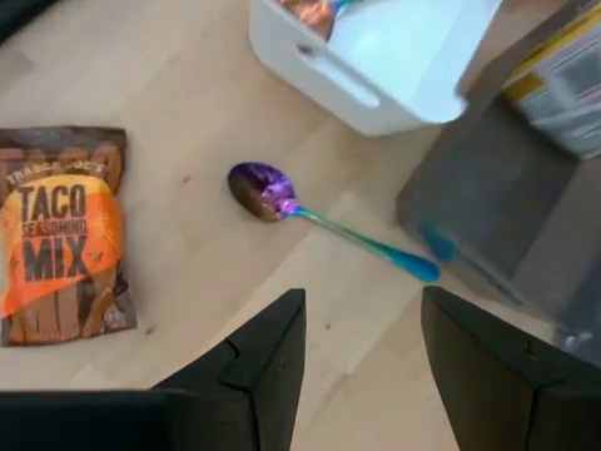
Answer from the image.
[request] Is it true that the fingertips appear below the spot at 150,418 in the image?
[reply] No.
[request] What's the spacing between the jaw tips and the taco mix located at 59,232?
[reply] Around 19.1 cm, I'd say.
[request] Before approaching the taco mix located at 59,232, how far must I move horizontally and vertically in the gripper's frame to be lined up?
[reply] Move the gripper 15.5 cm to the left and 2.1 cm down.
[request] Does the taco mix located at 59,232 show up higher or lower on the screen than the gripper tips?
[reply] In the picture, the taco mix located at 59,232 appears higher than the gripper tips.
